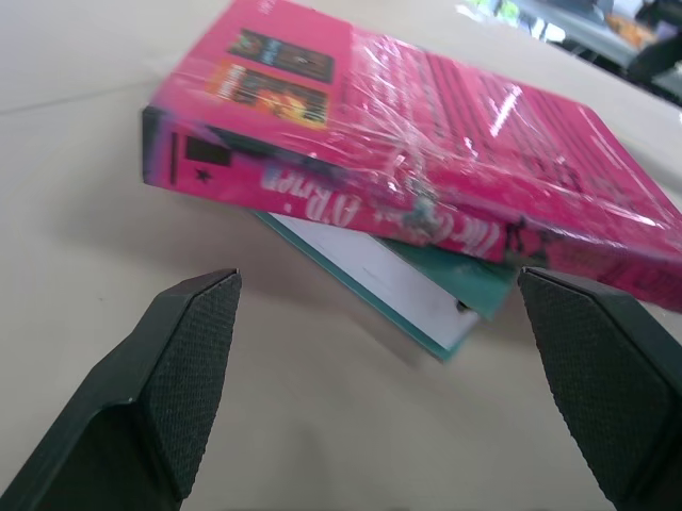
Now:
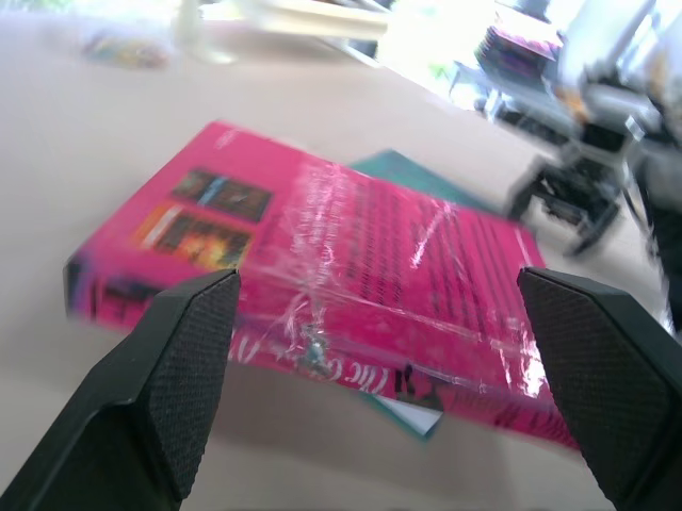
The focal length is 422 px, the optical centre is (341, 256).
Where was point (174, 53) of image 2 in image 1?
out of view
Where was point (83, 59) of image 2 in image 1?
out of view
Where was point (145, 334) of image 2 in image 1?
on the gripper
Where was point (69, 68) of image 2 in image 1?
out of view
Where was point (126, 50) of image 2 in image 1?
out of view
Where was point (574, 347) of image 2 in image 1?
on the gripper
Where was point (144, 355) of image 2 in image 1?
on the gripper
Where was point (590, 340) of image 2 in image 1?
on the gripper
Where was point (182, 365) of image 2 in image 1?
on the gripper
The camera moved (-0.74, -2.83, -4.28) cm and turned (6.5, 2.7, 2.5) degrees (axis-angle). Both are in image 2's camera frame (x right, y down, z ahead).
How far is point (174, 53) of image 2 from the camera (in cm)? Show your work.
Same point in image 1: out of view, so can't triangulate
Estimated depth: about 51.0 cm
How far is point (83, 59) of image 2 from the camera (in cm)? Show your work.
Same point in image 1: out of view, so can't triangulate
Estimated depth: about 42.1 cm
